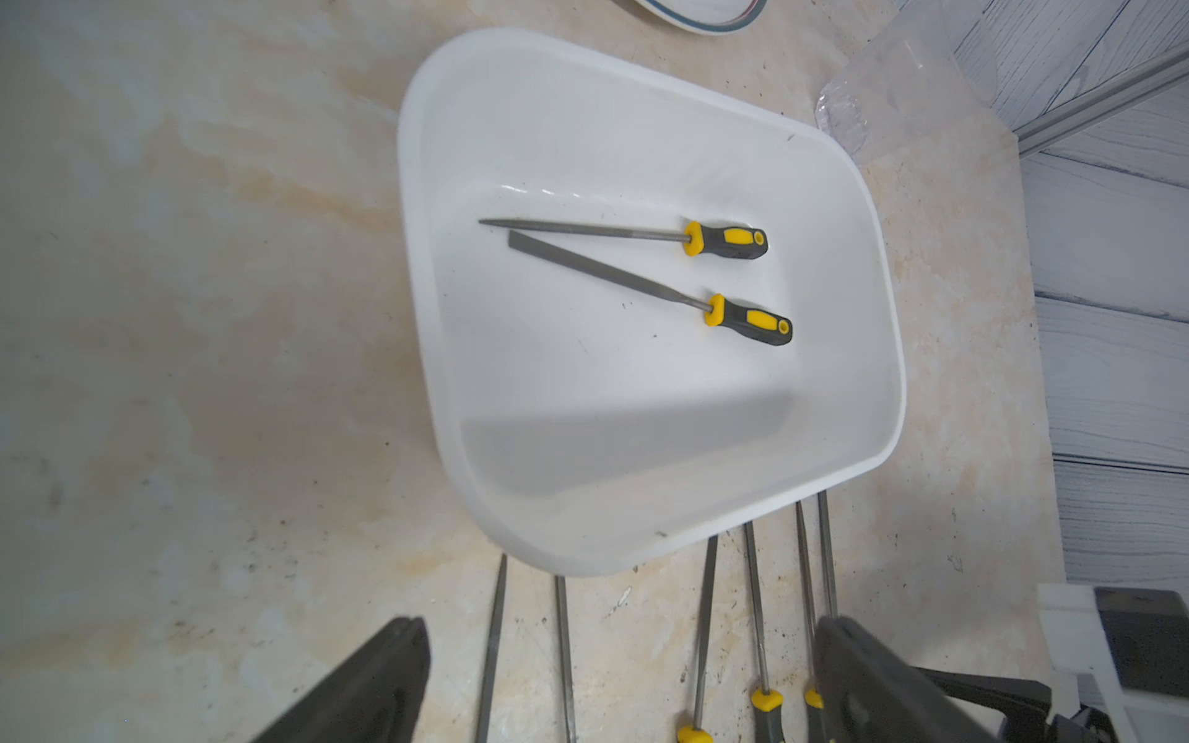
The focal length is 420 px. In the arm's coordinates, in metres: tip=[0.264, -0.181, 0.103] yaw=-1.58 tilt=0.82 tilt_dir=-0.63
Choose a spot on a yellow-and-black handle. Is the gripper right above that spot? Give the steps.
Yellow-and-black handle: pixel (724, 241)
Spot straight below the gripper: (485, 547)
Gap right in the image ≈ 0.122 m
Gap up in the image ≈ 0.148 m
Image right, in the arm's axes = (cos(yaw), sin(yaw)) = (cos(-1.58), sin(-1.58)) = (-0.009, -1.000)
Image up, in the arm's axes = (-sin(yaw), cos(yaw)) = (1.000, -0.009)
Move = gap right × image right + gap up × image up = 0.122 × (-0.009, -1.000) + 0.148 × (1.000, -0.009) = (0.147, -0.123) m
Goal = tip + move = (0.264, -0.181) + (0.147, -0.123) = (0.411, -0.304) m
Distance to move = √(0.147² + (-0.123)²) = 0.192 m
Lined up (within 0.02 m)? 0.192 ≥ 0.02, so no
